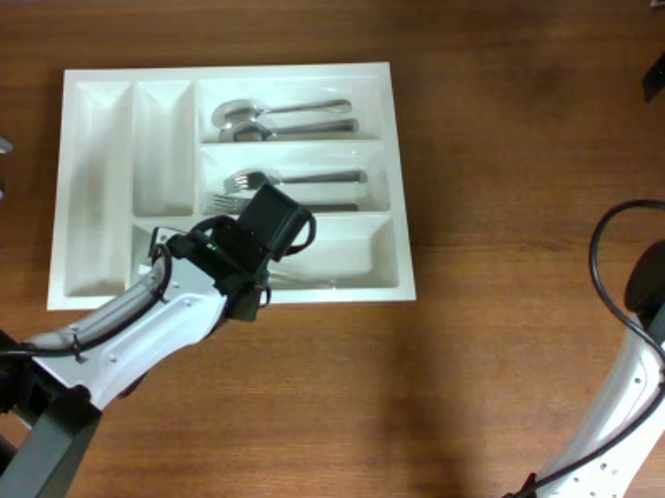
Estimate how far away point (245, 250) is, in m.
0.682
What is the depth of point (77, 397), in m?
0.454
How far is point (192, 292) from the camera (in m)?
0.580
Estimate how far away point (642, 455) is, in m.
0.641
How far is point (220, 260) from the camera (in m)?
0.627
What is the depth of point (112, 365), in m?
0.491
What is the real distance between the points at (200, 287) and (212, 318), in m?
0.029
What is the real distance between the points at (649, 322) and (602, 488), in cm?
15.9
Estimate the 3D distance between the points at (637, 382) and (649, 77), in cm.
31.9
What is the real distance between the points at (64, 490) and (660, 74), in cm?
67.9
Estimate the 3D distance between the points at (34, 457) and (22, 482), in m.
0.016
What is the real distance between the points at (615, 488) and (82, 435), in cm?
48.0
